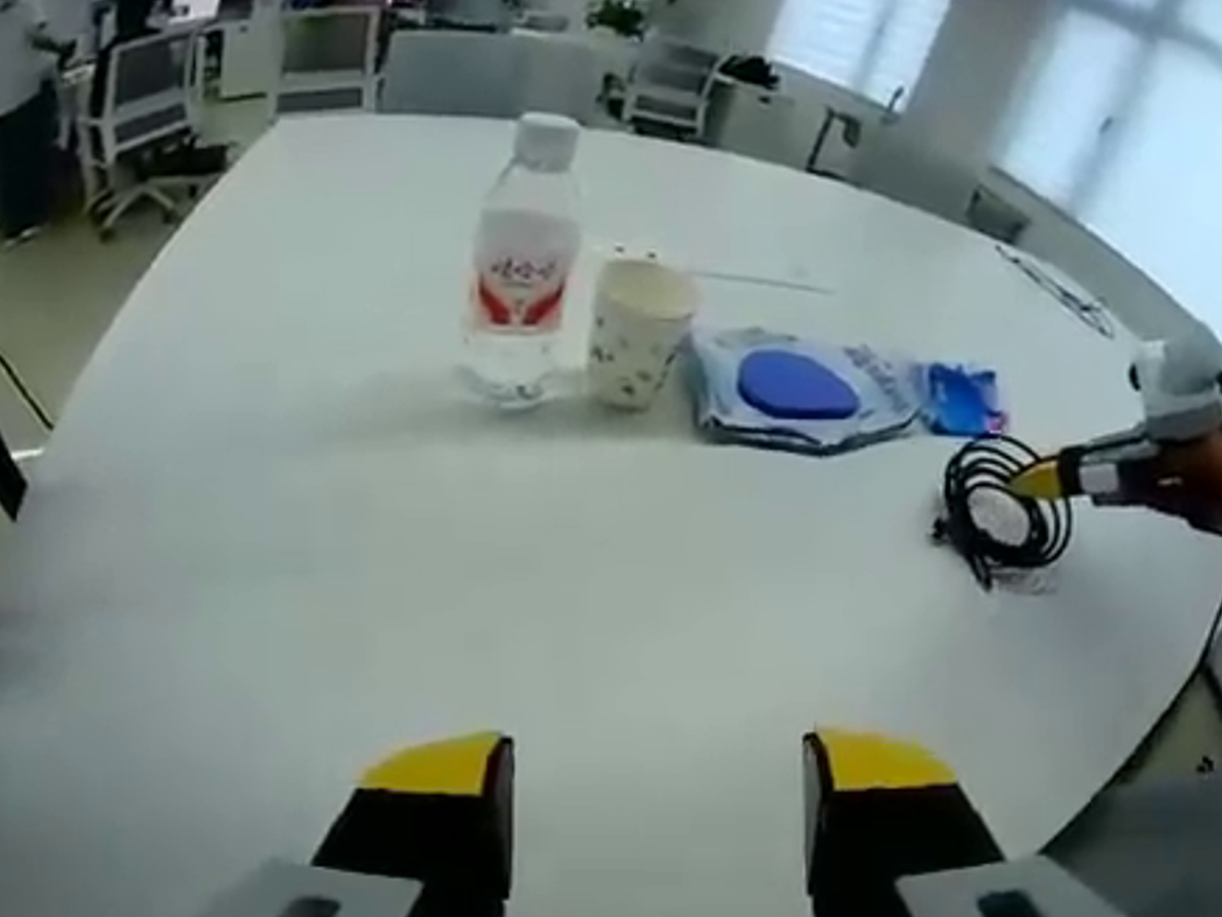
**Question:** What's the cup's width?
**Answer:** 54 mm

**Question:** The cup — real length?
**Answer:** 95 mm

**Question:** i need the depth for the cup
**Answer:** 337 mm

